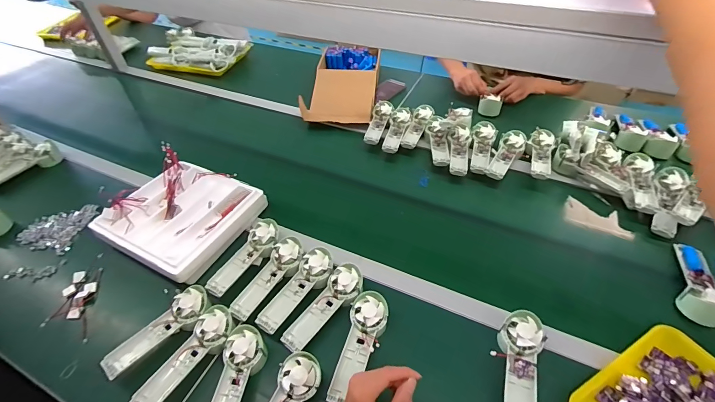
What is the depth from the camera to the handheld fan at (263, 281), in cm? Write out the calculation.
Edges: (297, 240), (238, 320)
Physical span parallel to the image plane ≈ 18.6 cm
Span in the image = sqrt((297 - 238)^2 + (320 - 240)^2) = 99 px
Focal length ≈ 350 px
Distance = focal length * physical span / span in the image = 350 * 18.6 / 99 = 65.8 cm
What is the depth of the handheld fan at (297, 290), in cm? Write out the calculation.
Edges: (328, 251), (265, 332)
Physical span parallel to the image plane ≈ 18.5 cm
Span in the image = sqrt((328 - 265)^2 + (332 - 251)^2) = 103 px
Distance = focal length * physical span / span in the image = 350 * 18.5 / 103 = 62.9 cm
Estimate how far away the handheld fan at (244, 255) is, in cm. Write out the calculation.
Edges: (276, 223), (215, 296)
Physical span parallel to the image plane ≈ 18.9 cm
Span in the image = sqrt((276 - 215)^2 + (296 - 223)^2) = 95 px
Distance = focal length * physical span / span in the image = 350 * 18.9 / 95 = 69.6 cm
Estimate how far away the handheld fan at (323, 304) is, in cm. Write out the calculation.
Edges: (358, 268), (285, 346)
Physical span parallel to the image plane ≈ 18.7 cm
Span in the image = sqrt((358 - 285)^2 + (346 - 268)^2) = 107 px
Distance = focal length * physical span / span in the image = 350 * 18.7 / 107 = 61.2 cm
